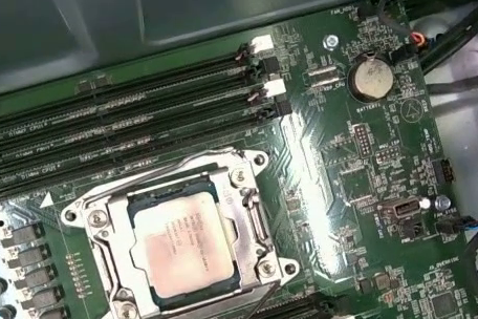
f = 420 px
The chip @ 182,249 is approximately 43 millimeters in width.
